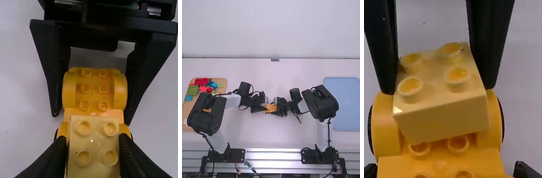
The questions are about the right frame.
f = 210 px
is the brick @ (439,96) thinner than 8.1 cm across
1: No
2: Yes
2

